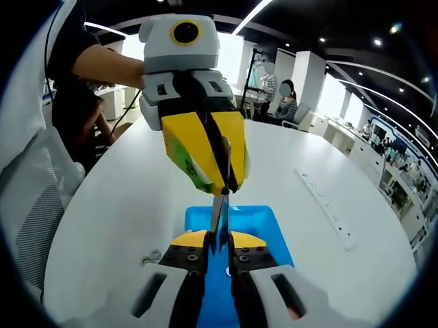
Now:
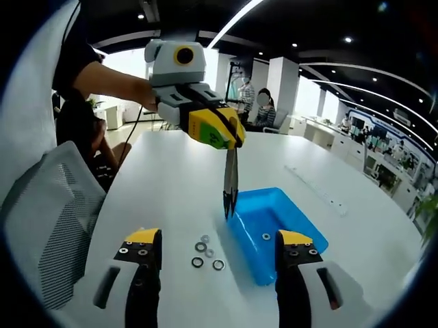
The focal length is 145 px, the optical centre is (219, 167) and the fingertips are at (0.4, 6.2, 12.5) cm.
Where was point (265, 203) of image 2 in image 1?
[250, 224]
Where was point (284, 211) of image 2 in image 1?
[270, 240]
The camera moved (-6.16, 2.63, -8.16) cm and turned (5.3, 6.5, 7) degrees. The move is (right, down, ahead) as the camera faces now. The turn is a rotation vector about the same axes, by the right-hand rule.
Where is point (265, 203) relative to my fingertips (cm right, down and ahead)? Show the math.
In image 1: (250, 224)
Lens distortion: small
Corrected for the turn = (250, 224) rotated by (-5.3, -6.5, -7) degrees = (242, 235)
Parallax in y = 235 - 203 = 32 px
Pixels from centre = 235 - 167 = 68 px
Depth = (focal length * move down - pixels from centre * move ahead) / parallax = (145 * 2.63 - 68 * (-8.16)) / 32 = (381.35 - (-554.88)) / 32 = 936.23 / 32 = 29.3 cm
Right of the camera ~ 9.8 cm
Down from the camera ~ 7.9 cm
From the fingertips = (right, down, depth) - fingertips = (9.8, 7.9, 29.3) - (0.4, 6.2, 12.5) = (9.4, 1.7, 16.8) cm
If I closed now, would that point be between the fingertips? no
